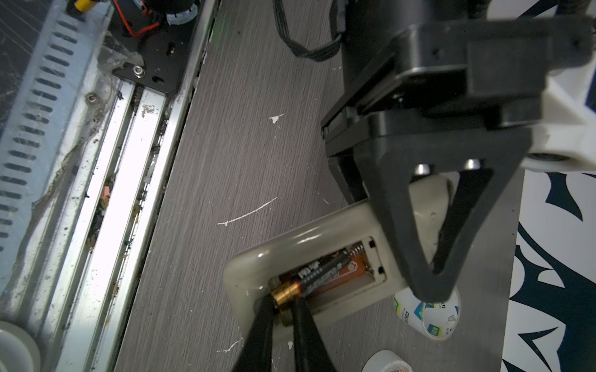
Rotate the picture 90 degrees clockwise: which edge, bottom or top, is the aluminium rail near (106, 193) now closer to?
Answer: top
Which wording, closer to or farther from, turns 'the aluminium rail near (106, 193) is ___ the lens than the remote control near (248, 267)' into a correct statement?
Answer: farther from
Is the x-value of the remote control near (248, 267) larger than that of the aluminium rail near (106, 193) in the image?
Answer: yes
